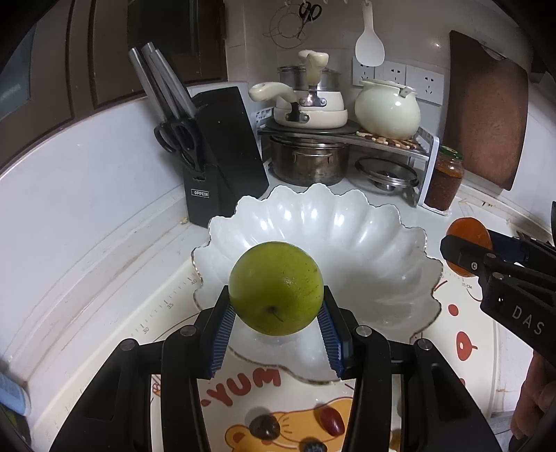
**what depth is the green fruit @ (276, 287) at
Give it in cm. Round it. If it isn't there, say "can't see it".**
Roughly 9 cm.

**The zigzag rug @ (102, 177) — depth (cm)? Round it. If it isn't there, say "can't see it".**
can't see it

**Find a scalloped bowl. Give the pixel, then the depth in cm. If it isn't there, say "can't see it".**
(365, 243), 30 cm

